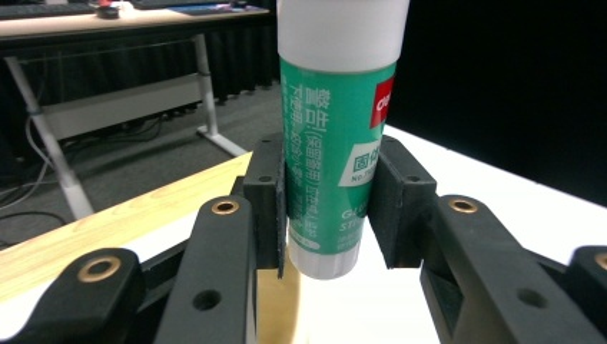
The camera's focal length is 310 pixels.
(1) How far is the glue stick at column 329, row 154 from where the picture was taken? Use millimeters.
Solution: 83 mm
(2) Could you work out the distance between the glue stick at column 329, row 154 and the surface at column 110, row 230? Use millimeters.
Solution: 365 mm
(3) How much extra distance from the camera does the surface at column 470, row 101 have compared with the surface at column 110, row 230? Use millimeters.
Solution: 434 mm
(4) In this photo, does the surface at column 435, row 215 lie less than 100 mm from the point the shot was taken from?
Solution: yes
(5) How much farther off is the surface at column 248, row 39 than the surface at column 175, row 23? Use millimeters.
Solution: 1341 mm
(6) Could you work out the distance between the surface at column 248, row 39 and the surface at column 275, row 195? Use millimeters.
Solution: 2491 mm
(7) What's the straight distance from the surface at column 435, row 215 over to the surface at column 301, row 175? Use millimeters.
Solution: 38 mm
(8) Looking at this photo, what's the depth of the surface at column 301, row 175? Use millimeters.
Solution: 91 mm
